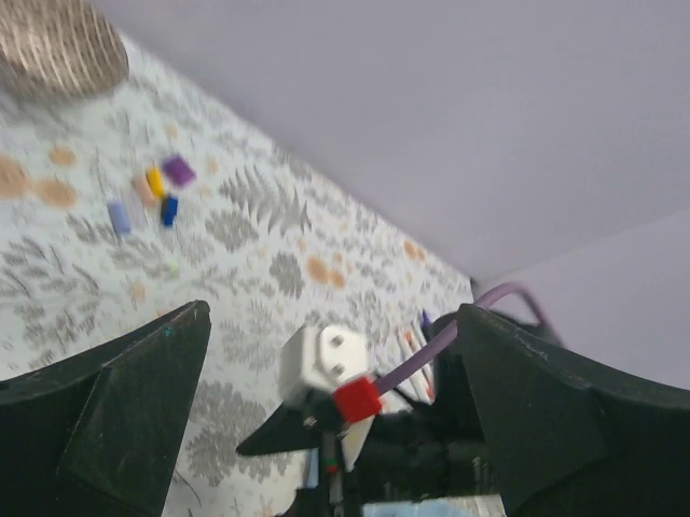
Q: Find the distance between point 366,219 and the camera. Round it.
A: 73 cm
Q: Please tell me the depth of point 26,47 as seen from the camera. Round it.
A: 37 cm
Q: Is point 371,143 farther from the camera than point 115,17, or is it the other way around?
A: point 371,143
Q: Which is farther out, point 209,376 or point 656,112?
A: point 656,112
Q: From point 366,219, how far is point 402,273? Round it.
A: 12 cm
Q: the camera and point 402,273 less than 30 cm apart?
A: no
